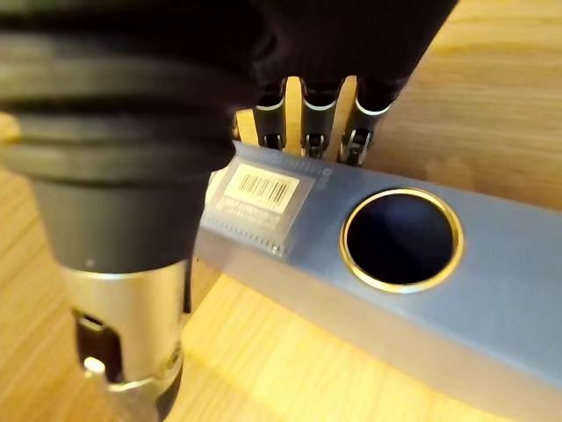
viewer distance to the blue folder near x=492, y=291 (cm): 8.8
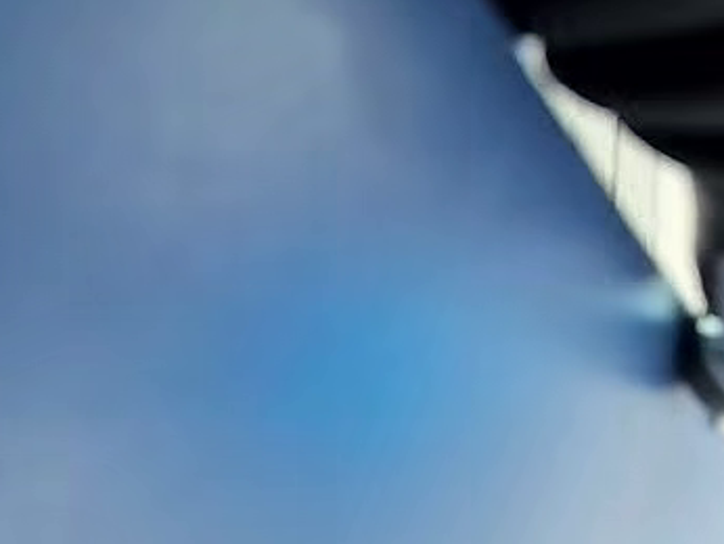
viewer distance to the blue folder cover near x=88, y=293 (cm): 4.6
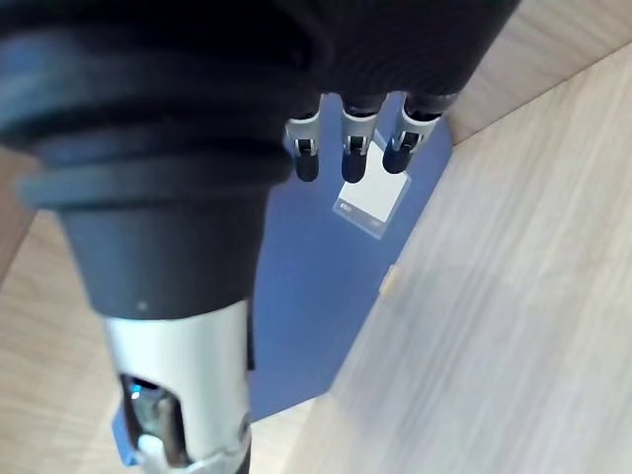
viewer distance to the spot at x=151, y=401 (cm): 6.6
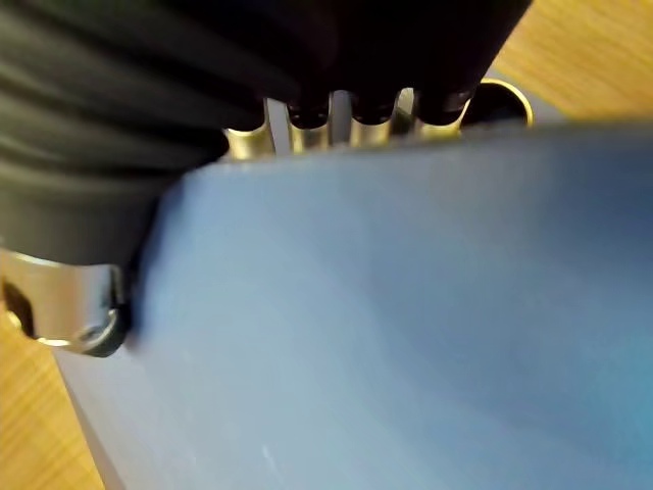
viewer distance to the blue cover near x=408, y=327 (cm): 6.6
